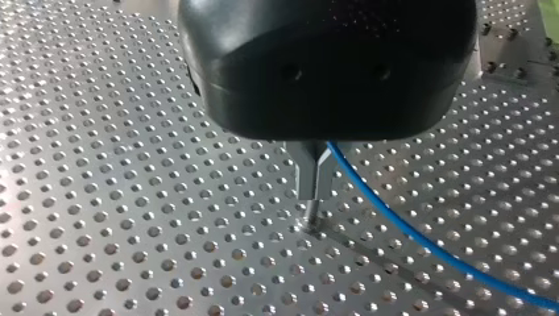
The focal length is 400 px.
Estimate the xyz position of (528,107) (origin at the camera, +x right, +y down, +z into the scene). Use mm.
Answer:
(235, -61, 388)

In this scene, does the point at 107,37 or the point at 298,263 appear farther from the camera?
the point at 107,37

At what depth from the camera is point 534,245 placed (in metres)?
0.287

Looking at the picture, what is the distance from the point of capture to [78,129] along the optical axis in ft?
1.082

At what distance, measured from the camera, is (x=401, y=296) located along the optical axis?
10.08 inches

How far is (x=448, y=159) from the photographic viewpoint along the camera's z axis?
336 mm

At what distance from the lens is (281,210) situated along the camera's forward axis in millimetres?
293

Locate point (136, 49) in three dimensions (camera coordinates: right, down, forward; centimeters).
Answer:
(-14.9, -12.3, 40.7)

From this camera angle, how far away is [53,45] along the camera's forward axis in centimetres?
40.2

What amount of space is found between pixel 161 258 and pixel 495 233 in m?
0.237

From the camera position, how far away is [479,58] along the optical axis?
43.4cm

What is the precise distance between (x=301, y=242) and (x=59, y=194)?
0.176 meters

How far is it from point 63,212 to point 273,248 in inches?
5.80

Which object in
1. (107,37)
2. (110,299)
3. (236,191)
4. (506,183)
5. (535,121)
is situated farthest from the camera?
(107,37)

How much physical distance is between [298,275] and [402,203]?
101 mm

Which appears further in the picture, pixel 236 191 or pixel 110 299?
pixel 236 191

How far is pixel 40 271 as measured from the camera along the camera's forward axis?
9.84 inches
